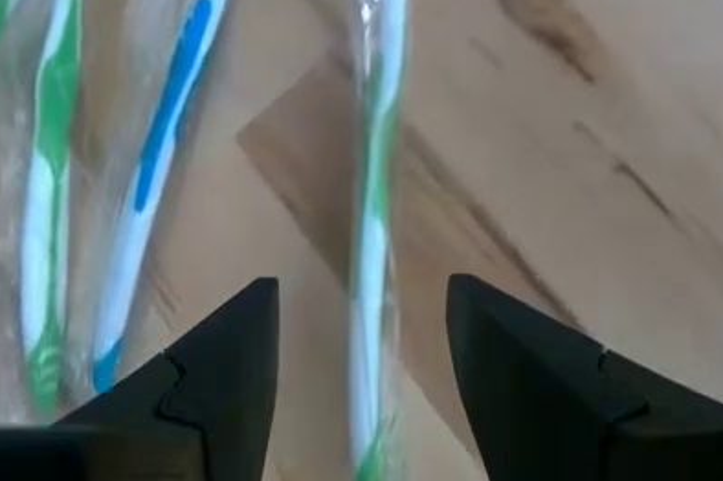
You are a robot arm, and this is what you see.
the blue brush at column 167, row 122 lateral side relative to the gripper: Left
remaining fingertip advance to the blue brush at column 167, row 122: 61mm
